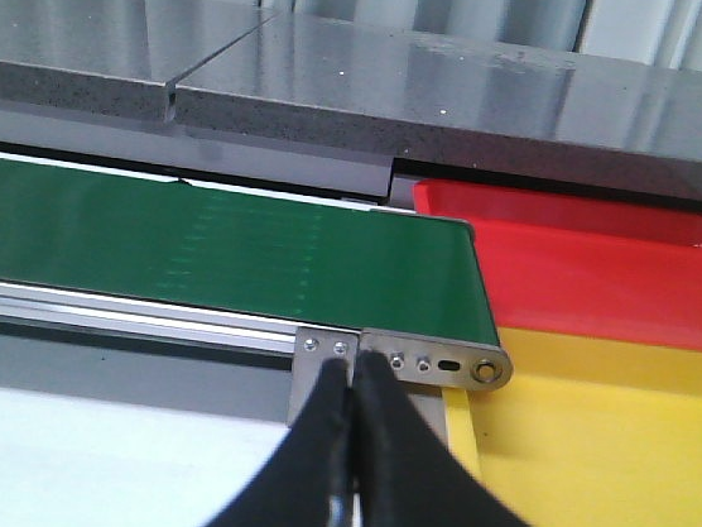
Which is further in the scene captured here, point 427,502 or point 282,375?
point 282,375

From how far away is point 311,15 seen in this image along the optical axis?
1.096 meters

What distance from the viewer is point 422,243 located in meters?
0.422

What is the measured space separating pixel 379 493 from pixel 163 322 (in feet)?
0.893

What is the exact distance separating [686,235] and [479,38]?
675 millimetres

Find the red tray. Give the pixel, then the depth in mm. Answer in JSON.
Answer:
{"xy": [594, 260], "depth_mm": 586}

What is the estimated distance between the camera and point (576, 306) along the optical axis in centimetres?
51.2

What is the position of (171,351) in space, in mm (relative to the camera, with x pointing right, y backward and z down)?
(-114, -399, 56)

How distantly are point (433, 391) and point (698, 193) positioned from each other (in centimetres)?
40.4

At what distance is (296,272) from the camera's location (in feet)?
1.210

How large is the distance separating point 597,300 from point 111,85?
481 millimetres

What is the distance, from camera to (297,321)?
1.072 feet

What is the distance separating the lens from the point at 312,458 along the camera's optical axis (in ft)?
0.263

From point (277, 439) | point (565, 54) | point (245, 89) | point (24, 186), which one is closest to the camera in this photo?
point (277, 439)

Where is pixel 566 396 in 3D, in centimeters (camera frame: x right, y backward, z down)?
(13.8, -40.5, 8.4)

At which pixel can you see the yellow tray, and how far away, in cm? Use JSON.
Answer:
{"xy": [618, 450], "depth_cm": 36.8}

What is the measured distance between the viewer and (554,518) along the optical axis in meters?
0.321

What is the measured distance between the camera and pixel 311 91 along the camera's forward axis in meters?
0.632

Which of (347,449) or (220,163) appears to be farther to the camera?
(220,163)
